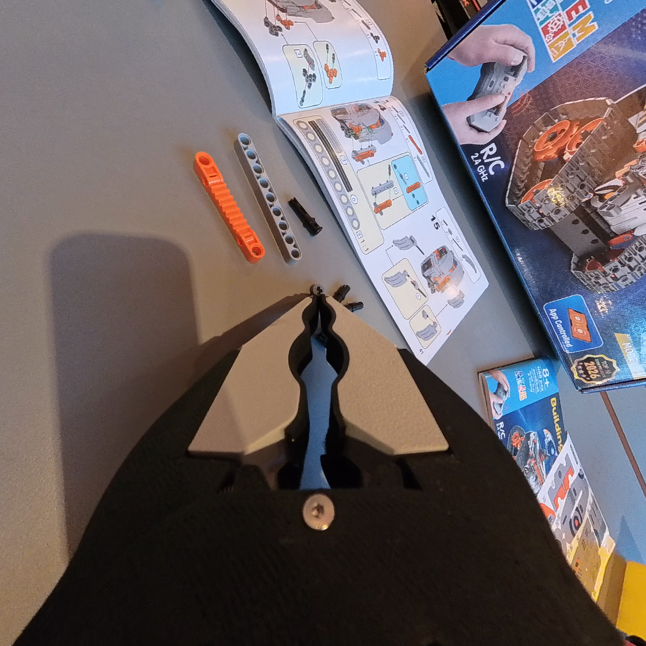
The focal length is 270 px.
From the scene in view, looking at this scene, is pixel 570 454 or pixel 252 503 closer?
pixel 252 503

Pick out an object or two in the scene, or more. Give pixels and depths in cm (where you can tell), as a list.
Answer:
- orange toothed bar (229, 207): 13.3 cm
- grey holed beam (269, 198): 14.9 cm
- small grey pin (317, 289)
- black pin (304, 216): 15.6 cm

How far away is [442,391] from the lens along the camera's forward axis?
80 millimetres

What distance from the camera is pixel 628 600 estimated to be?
27.0 cm

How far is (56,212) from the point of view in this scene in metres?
0.104

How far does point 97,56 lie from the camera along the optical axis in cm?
12.0

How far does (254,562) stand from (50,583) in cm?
9.7

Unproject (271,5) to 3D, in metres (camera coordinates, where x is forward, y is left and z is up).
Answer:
(0.160, 0.030, 0.188)

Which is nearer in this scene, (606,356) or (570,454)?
(606,356)

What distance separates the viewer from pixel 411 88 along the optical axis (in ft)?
0.806

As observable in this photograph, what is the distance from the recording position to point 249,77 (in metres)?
0.159

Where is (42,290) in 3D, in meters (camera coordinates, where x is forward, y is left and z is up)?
(0.098, 0.101, 0.012)

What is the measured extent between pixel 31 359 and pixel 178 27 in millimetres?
177

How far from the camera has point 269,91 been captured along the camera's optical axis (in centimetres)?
15.4

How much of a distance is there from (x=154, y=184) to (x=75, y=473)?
119 millimetres

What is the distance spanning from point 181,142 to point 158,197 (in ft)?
0.110

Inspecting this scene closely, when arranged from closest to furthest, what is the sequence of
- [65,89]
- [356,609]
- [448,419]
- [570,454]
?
[356,609] < [448,419] < [65,89] < [570,454]

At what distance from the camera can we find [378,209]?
0.188 meters
